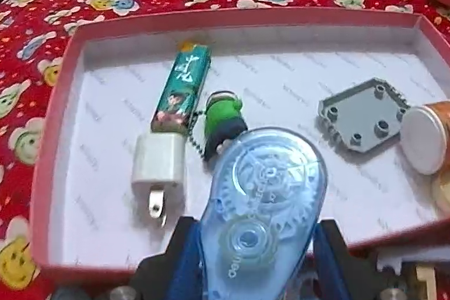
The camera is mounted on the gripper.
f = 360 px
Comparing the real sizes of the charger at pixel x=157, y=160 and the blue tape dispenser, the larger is the blue tape dispenser.
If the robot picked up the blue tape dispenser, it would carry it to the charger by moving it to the left in the frame.
